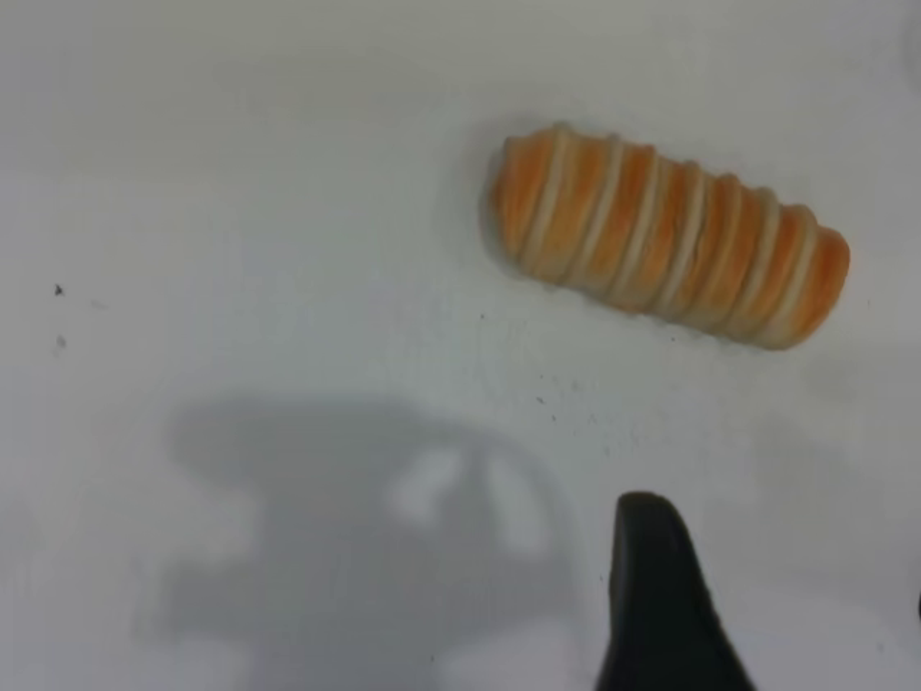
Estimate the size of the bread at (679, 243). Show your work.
Actual size ≈ 13.1 cm
Edges: (497, 179), (836, 298)
Apparent size = √((836 − 497)² + (298 − 179)²) = 359 px
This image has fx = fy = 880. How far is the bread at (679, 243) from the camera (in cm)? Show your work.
Distance = focal length × actual size / apparent size = 880 × 13.1 / 359 = 32.1 cm
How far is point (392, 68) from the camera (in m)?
0.343
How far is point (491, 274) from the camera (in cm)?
33.7
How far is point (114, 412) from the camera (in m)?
0.307
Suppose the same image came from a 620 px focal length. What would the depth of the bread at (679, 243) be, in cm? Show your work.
Distance = focal length × actual size / apparent size = 620 × 13.1 / 359 = 22.6 cm
